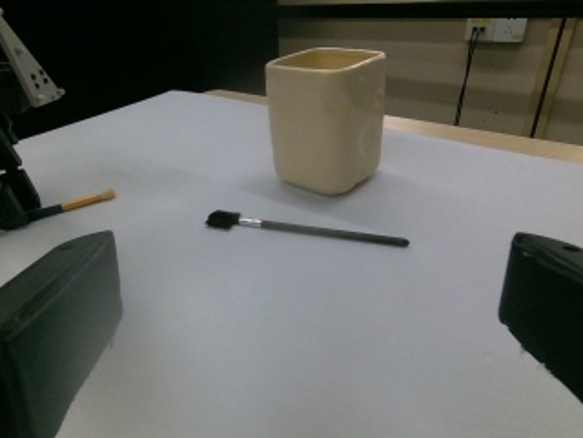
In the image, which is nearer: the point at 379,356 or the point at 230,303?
the point at 379,356

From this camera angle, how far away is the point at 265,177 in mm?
396

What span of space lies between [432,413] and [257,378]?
3.36 inches

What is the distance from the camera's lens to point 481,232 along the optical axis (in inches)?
11.79

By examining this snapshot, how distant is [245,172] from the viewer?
41.0 cm

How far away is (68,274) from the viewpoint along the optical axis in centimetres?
6.7

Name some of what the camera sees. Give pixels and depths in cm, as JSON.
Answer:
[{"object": "cream square cup", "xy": [325, 119], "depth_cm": 31.1}, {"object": "brush", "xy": [82, 203], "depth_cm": 36.6}]

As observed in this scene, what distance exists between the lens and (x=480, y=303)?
240 mm

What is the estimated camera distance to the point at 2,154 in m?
0.34

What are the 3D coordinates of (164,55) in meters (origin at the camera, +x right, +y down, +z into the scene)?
(-0.359, -0.463, 1.100)

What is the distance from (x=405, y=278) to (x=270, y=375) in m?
0.11

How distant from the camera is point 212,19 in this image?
1.19 metres

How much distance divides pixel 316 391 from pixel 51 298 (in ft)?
0.53

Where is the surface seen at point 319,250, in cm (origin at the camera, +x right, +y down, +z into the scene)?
(2.0, 2.3, 29.2)

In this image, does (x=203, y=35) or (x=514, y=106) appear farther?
(x=514, y=106)

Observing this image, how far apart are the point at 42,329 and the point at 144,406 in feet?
0.52

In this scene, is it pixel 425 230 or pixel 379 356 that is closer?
pixel 379 356

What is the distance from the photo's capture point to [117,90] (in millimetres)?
1020
